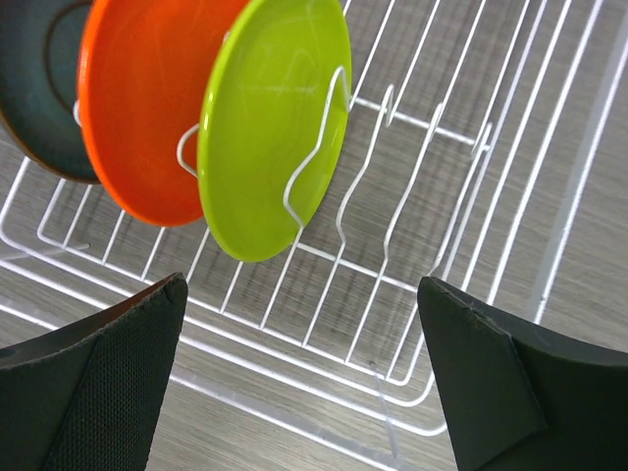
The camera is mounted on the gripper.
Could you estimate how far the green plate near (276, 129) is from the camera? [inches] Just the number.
8.1
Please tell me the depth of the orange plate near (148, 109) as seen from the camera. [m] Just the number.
0.190
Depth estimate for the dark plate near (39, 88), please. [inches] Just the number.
7.2
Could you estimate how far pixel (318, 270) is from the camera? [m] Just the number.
0.282
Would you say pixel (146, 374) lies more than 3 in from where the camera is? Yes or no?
Yes
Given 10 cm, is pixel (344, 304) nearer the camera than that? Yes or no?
No
